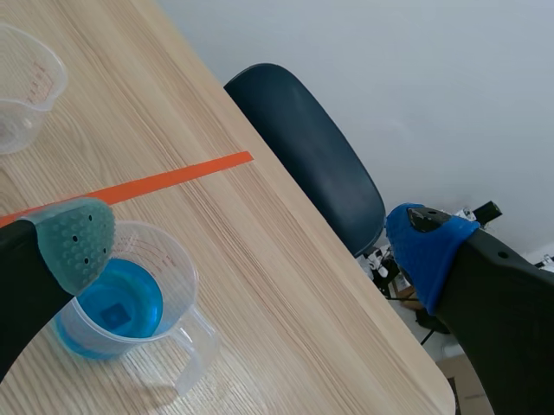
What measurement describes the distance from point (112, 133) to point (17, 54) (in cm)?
12.4

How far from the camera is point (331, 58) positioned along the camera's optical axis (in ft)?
3.856

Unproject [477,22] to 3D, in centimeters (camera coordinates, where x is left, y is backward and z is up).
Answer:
(-63.8, -109.3, 60.0)

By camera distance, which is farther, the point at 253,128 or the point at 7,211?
the point at 253,128

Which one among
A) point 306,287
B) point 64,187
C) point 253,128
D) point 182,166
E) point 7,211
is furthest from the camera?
point 253,128

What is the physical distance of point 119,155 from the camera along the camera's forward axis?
40.4 centimetres

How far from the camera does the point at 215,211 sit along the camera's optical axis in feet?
1.502

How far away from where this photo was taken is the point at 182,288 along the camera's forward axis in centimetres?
28.4

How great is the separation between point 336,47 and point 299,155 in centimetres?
66.0

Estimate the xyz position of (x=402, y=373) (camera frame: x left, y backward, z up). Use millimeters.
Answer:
(-190, -534, -267)

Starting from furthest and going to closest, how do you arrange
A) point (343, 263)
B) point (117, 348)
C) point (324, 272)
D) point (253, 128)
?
point (253, 128) > point (343, 263) > point (324, 272) > point (117, 348)

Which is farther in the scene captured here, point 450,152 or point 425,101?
point 450,152

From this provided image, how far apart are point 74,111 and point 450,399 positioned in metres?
0.727

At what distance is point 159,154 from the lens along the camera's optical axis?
0.448 metres

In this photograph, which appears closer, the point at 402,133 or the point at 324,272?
the point at 324,272

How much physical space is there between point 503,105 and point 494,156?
27.2 cm

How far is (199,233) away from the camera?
16.55 inches

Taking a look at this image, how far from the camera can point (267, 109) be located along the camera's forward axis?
691 mm

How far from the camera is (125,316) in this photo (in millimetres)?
298

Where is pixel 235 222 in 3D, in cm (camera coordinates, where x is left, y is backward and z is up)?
(6.4, -47.2, -2.3)

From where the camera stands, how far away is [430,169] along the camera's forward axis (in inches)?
62.19

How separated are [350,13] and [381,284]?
1.370 meters

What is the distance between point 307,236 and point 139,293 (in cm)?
31.1
